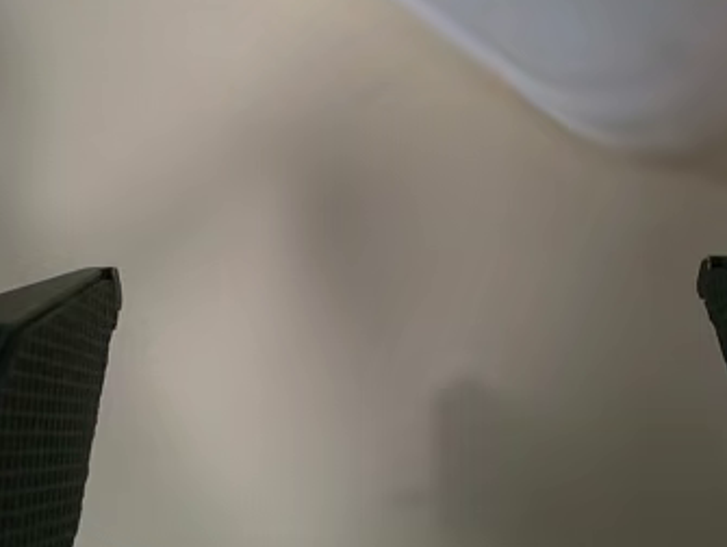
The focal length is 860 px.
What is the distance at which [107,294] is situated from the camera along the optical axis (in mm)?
100

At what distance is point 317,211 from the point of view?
160 millimetres

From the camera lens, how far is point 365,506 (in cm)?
13.4

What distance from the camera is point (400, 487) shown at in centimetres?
13.3

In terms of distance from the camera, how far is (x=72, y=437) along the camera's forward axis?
0.286 feet

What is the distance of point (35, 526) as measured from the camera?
76 mm

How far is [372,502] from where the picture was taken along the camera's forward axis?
13.4cm
